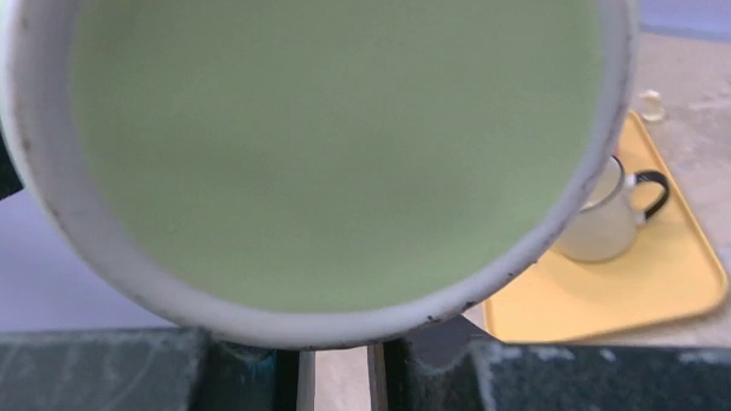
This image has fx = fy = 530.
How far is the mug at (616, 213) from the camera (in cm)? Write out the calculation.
Actual size ≈ 10.6 cm
Edges: (586, 261), (644, 170)
Size in the image = √((644 - 586)² + (261 - 170)²) = 108 px
Distance = focal length · actual size / size in the image = 530 · 10.6 / 108 = 52.0 cm
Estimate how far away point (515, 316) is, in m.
0.544
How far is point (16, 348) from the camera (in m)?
0.034
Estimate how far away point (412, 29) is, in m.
0.066
